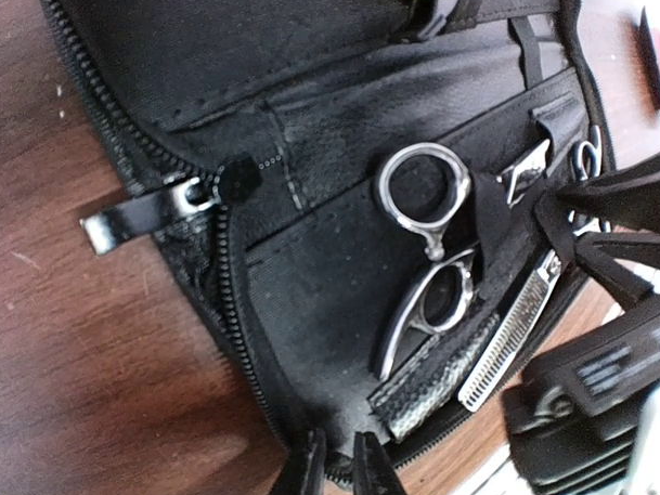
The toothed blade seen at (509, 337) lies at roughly 4.8 inches from the camera.
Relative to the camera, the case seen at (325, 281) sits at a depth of 3.5 inches.
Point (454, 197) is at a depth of 4.0 inches.
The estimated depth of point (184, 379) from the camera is 3.2 inches.
